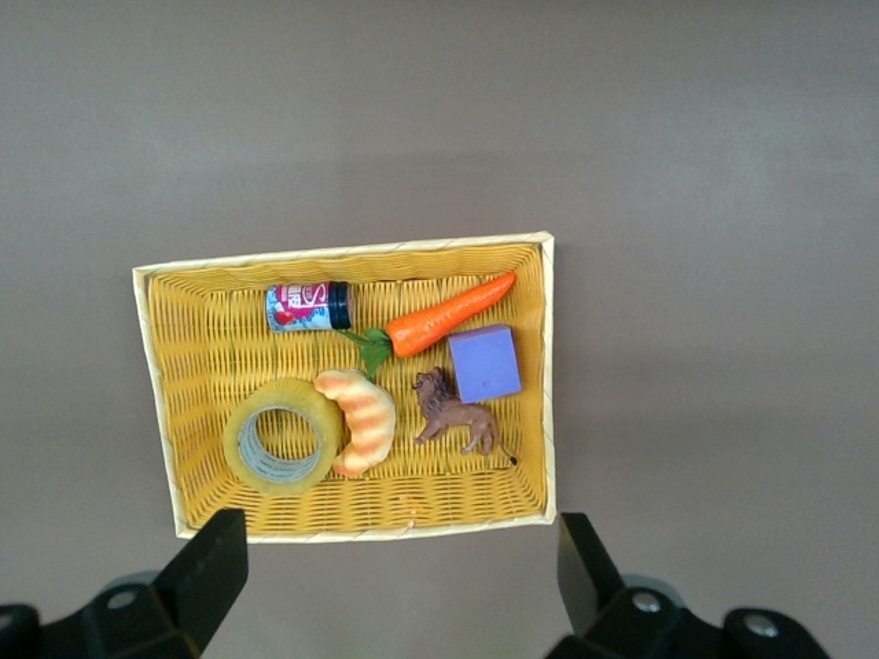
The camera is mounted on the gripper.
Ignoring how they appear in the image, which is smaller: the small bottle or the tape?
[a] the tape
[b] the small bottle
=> [b]
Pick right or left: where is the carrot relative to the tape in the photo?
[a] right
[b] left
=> [a]
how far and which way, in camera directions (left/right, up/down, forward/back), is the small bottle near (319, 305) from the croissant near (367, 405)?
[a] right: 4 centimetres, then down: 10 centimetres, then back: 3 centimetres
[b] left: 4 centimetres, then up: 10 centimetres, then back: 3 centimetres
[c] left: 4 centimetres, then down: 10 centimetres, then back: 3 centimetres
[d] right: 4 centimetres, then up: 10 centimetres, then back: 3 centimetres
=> [b]
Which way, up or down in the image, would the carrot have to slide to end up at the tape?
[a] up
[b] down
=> [b]
